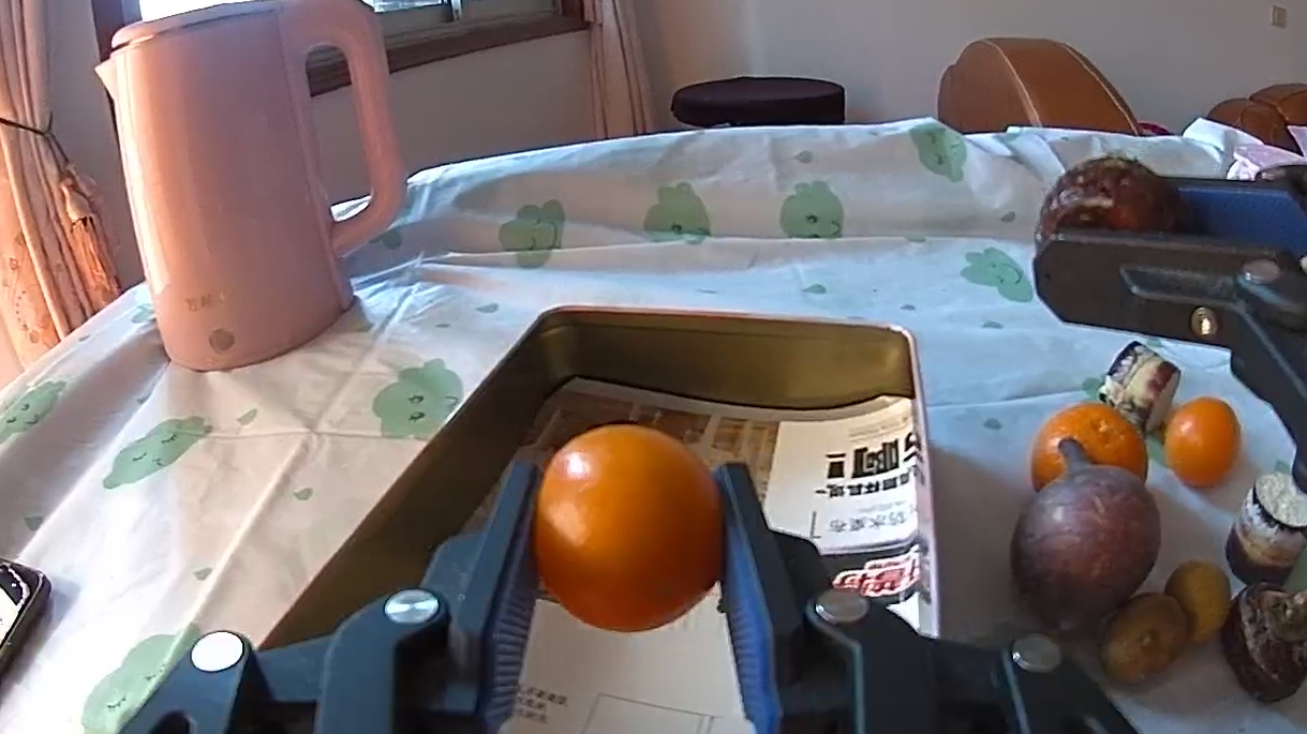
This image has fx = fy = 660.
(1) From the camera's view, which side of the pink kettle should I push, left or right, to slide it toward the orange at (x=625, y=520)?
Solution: left
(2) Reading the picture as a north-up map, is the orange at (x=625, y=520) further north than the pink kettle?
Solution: no
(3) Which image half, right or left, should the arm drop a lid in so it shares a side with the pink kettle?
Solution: left
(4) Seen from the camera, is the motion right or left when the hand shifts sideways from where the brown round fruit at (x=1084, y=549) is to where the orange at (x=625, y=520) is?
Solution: left
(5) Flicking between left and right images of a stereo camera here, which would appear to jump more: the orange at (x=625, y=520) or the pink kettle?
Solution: the orange
